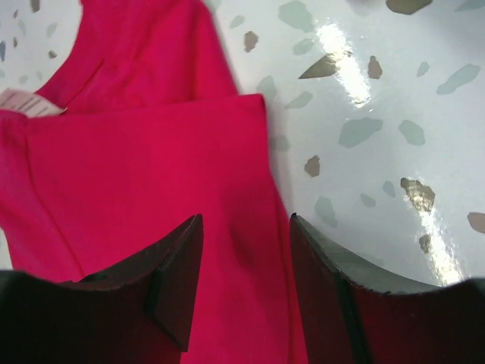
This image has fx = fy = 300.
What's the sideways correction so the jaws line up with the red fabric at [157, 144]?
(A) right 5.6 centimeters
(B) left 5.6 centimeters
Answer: B
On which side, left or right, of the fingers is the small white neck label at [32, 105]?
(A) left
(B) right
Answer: A
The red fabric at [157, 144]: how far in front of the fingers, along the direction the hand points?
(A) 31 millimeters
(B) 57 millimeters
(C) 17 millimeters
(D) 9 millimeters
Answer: B
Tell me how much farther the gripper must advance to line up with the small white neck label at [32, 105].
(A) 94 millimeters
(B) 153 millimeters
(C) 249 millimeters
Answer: A
